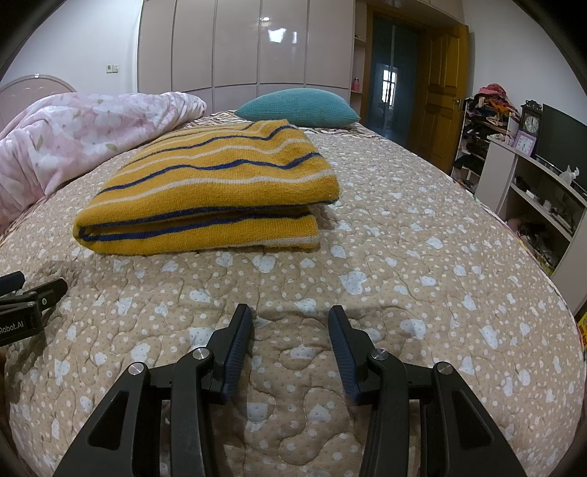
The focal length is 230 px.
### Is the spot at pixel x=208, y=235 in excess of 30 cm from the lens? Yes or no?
no

